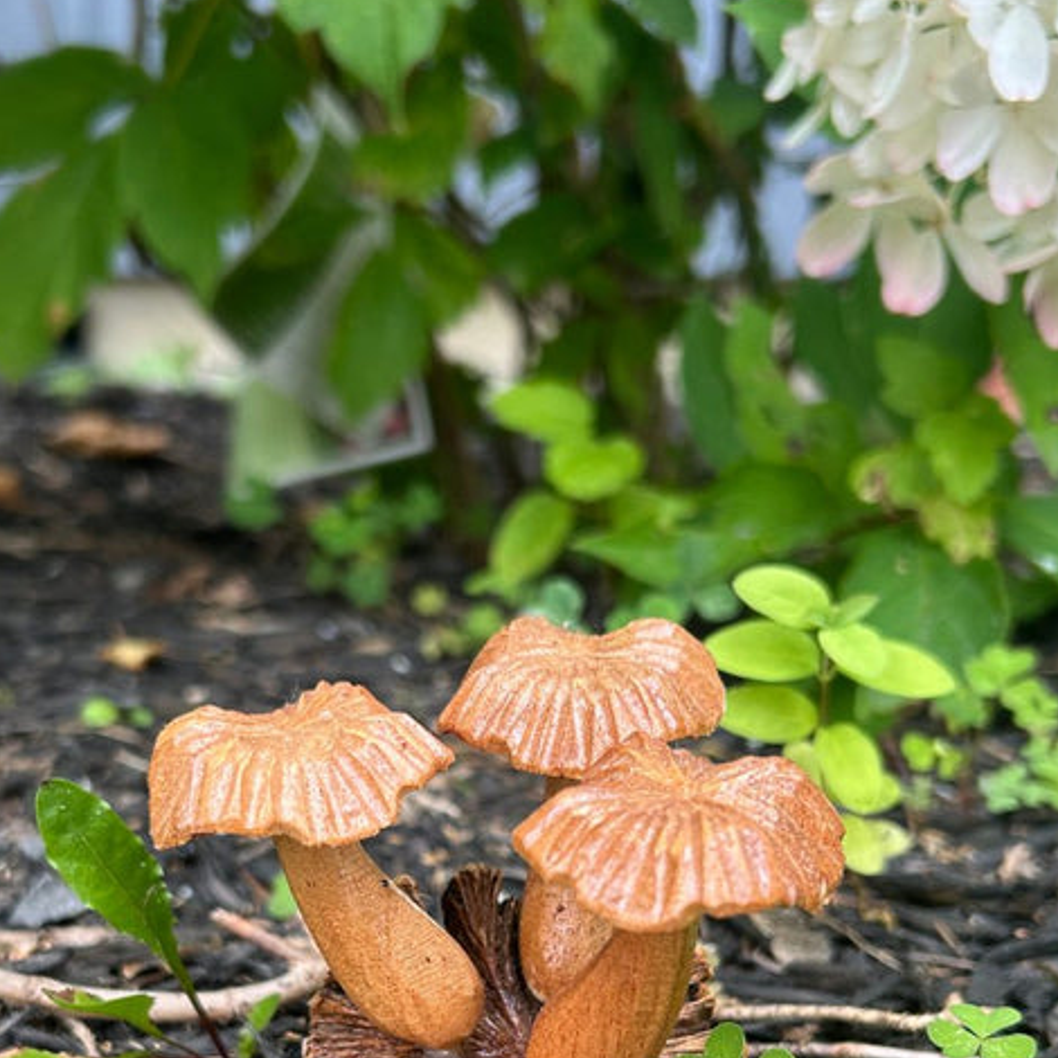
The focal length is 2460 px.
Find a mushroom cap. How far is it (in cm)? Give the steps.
Position in the image: (685, 836)
Endpoints: (514, 836), (840, 838)
Apparent span = √((840 - 514)² + (838 - 836)²) = 326 px
Real span ≈ 5.1 cm
Depth = focal length · real span / apparent span = 2460 · 5.1 / 326 = 38.5 cm
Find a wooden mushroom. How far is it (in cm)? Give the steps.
Position in the image: (570, 734)
Endpoints: (530, 987), (602, 635)
Apparent span = √((602 - 530)² + (987 - 635)²) = 359 px
Real span ≈ 6.2 cm
Depth = focal length · real span / apparent span = 2460 · 6.2 / 359 = 42.5 cm
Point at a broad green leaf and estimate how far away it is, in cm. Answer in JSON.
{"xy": [48, 255], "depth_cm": 71.3}
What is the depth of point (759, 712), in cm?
53.4
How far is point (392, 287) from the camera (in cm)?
73.4
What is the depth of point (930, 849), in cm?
59.6
